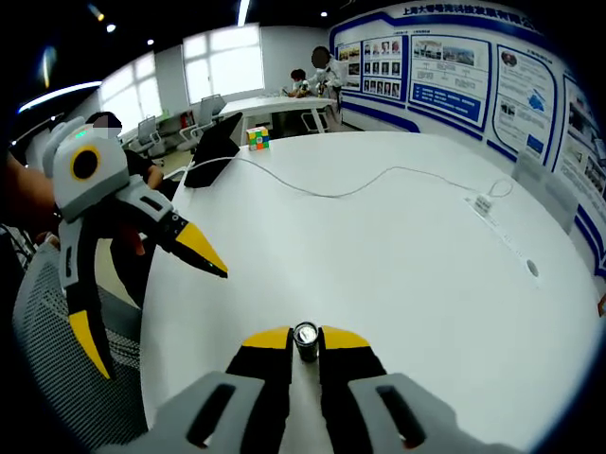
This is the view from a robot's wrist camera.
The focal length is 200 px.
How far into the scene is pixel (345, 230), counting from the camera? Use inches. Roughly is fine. roughly 10in
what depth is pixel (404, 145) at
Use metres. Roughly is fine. roughly 0.56m
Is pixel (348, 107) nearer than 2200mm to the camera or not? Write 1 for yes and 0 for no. 0
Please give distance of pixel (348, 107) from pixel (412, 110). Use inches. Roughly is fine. roughly 69in
